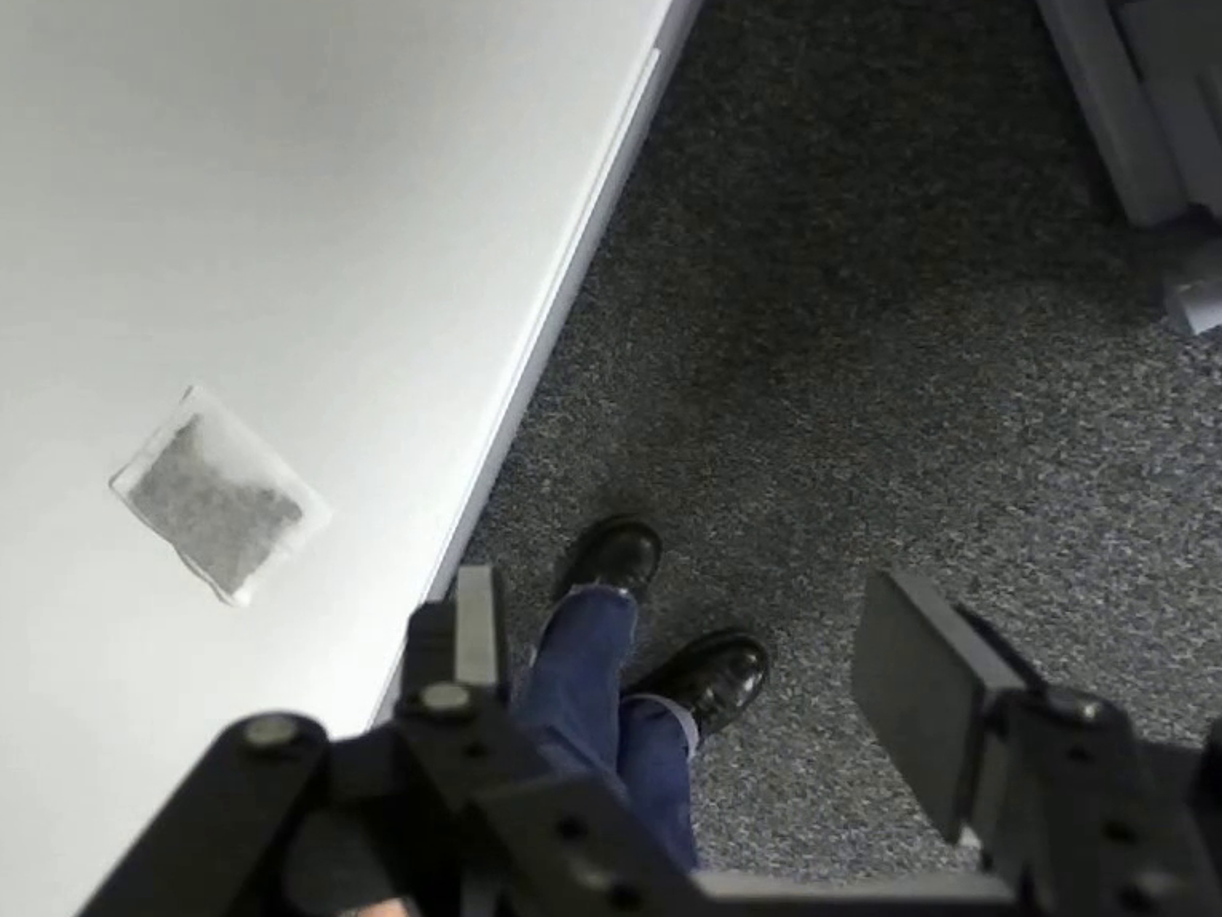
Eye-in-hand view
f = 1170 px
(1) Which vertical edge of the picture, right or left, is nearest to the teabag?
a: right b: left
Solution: b
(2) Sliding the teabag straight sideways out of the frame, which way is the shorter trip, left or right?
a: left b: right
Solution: a
